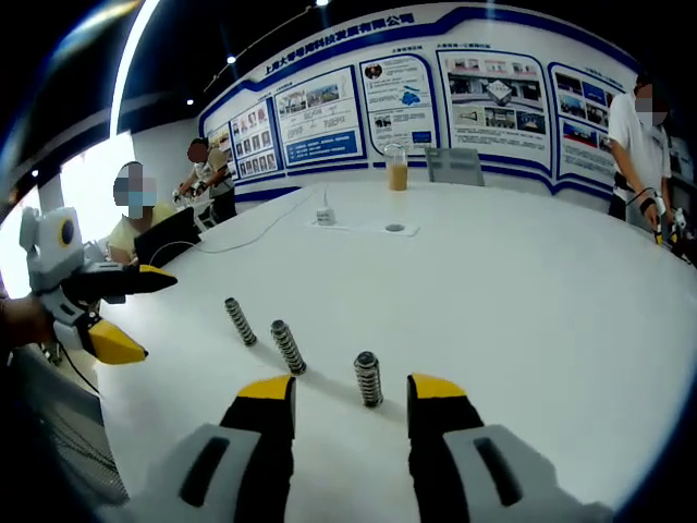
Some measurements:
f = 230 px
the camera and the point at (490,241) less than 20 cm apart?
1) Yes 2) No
2)
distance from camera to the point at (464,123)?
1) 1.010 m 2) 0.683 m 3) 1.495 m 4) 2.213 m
3)
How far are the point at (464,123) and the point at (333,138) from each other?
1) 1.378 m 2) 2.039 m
1)
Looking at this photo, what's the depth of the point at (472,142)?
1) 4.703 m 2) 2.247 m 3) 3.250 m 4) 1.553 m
4)
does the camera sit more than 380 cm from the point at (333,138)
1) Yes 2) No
2)
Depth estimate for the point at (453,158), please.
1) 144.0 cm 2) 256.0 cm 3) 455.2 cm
1)
